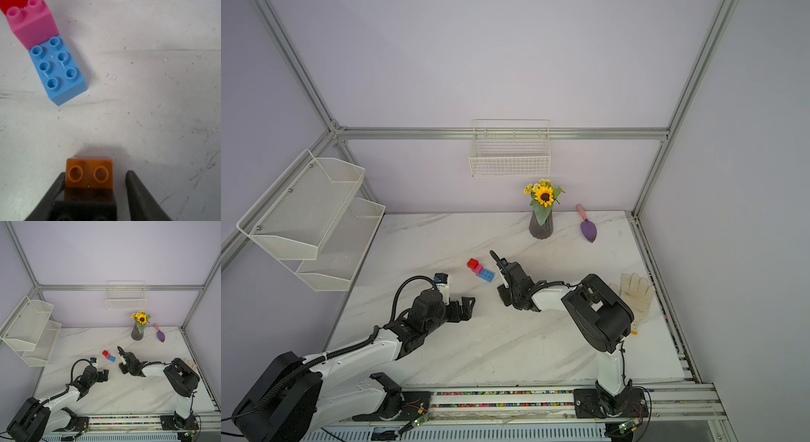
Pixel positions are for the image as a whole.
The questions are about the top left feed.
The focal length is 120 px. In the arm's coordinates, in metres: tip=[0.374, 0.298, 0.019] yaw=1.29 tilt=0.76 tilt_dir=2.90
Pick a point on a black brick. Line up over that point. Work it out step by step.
Black brick: at (85, 208)
Where the gripper would land: (96, 178)
Error right in the image ≈ -0.004 m
Error up in the image ≈ -0.006 m
Image right, in the arm's axes = (cos(yaw), sin(yaw)) = (cos(1.29), sin(1.29)) = (0.277, 0.961)
Image up, in the arm's axes = (-sin(yaw), cos(yaw)) = (-0.961, 0.277)
Move = error right * image right + error up * image up = -0.004 * (0.277, 0.961) + (-0.006) * (-0.961, 0.277) = (0.005, -0.006) m
New position = tip + move = (0.374, 0.298) + (0.005, -0.006) = (0.379, 0.292) m
Distance to move = sqrt(0.005^2 + (-0.006)^2) = 0.008 m
Lined up before moving (within 0.02 m)? 0.008 < 0.02, so yes
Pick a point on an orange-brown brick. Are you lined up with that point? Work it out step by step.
Orange-brown brick: at (89, 172)
Where the gripper would land: (96, 178)
Error right in the image ≈ -0.004 m
Error up in the image ≈ 0.007 m
Image right, in the arm's axes = (cos(yaw), sin(yaw)) = (cos(1.29), sin(1.29)) = (0.277, 0.961)
Image up, in the arm's axes = (-sin(yaw), cos(yaw)) = (-0.961, 0.277)
Move = error right * image right + error up * image up = -0.004 * (0.277, 0.961) + 0.007 * (-0.961, 0.277) = (-0.008, -0.002) m
New position = tip + move = (0.374, 0.298) + (-0.008, -0.002) = (0.366, 0.296) m
Distance to move = sqrt((-0.008)^2 + (-0.002)^2) = 0.008 m
Lined up (within 0.02 m)? 0.008 < 0.02, so yes
